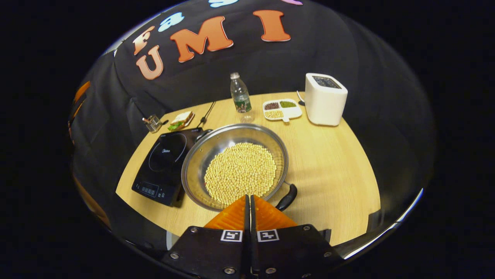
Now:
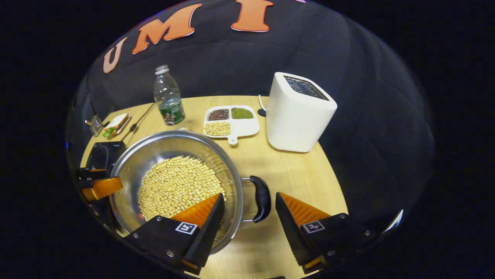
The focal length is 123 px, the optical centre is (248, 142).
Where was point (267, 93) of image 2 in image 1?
[303, 89]
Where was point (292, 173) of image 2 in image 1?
[327, 138]
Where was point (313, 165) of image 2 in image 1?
[341, 134]
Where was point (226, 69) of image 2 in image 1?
[268, 72]
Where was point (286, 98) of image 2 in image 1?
[316, 91]
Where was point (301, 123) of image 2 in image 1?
[327, 105]
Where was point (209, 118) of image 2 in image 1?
[265, 109]
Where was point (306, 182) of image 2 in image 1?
[337, 144]
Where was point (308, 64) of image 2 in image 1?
[329, 61]
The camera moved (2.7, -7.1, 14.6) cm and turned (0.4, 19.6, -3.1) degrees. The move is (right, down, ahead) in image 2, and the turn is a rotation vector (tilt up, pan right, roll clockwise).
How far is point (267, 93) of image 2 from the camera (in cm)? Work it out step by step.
Match in image 1: (303, 89)
Lens distortion: too large to triangulate
Estimated depth ≈ 54.7 cm
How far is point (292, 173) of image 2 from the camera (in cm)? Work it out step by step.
Match in image 1: (327, 138)
Lens distortion: too large to triangulate
Estimated depth ≈ 23.6 cm
